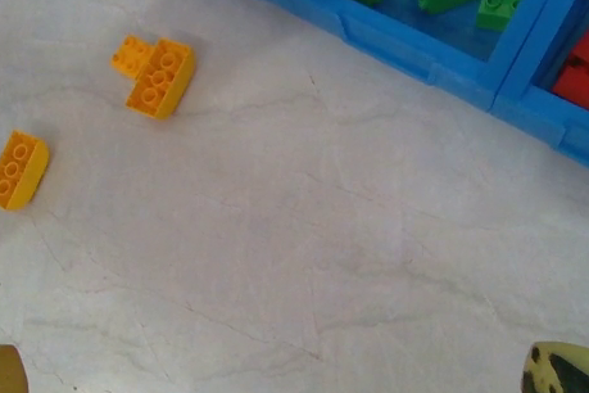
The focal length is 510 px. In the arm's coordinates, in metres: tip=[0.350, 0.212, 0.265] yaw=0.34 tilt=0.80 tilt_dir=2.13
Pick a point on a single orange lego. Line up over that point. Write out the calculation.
Single orange lego: pixel (16, 168)
Where the gripper would land: (358, 352)
Gap right in the picture ≈ -0.272 m
Gap up in the picture ≈ 0.148 m
Picture right, in the arm's axes = (cos(yaw), sin(yaw)) = (cos(0.34), sin(0.34)) = (0.943, 0.333)
Picture up, in the arm's axes = (-sin(yaw), cos(yaw)) = (-0.333, 0.943)
Move = gap right × picture right + gap up × picture up = -0.272 × (0.943, 0.333) + 0.148 × (-0.333, 0.943) = (-0.306, 0.049) m
Goal = tip + move = (0.350, 0.212) + (-0.306, 0.049) = (0.044, 0.261) m
Distance to move = √((-0.306)² + 0.049²) = 0.310 m
Already lined up (within 0.02 m)? 0.310 ≥ 0.02, so no
